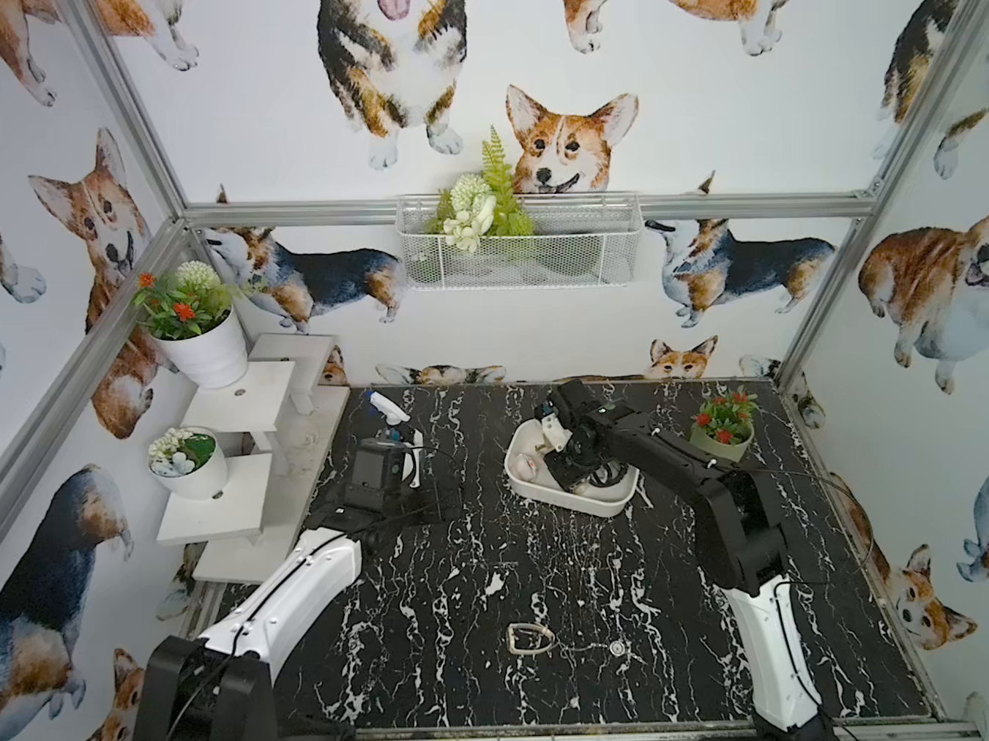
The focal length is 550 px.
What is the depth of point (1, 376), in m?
0.599
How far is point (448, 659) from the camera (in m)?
0.859
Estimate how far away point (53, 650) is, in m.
0.664
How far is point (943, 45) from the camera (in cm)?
78.8
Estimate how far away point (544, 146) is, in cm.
88.9
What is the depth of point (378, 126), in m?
0.861
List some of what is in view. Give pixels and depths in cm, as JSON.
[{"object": "small white flower pot", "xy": [191, 462], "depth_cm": 80.8}, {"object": "clear blue spray bottle", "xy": [378, 403], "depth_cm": 96.9}, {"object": "green fern white flowers", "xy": [479, 207], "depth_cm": 79.9}, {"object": "green pot red flowers", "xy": [722, 427], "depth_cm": 100.9}, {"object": "white stepped shelf", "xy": [238, 531], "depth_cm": 82.8}, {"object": "large white flower pot", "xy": [187, 311], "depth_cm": 81.9}]
